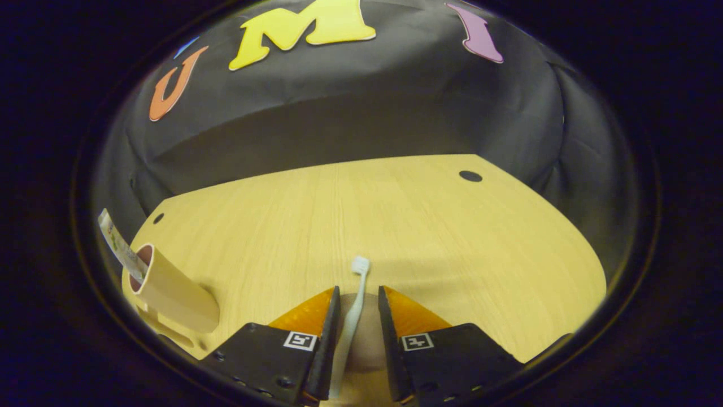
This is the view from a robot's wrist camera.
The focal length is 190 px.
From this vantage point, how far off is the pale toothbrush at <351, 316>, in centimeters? 12.3 cm
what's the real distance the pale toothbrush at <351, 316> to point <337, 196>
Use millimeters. 215 mm
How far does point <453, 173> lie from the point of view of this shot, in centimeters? 35.1 cm
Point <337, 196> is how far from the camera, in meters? 0.296 m
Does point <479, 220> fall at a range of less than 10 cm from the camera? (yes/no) no
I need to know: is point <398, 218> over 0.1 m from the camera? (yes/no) yes
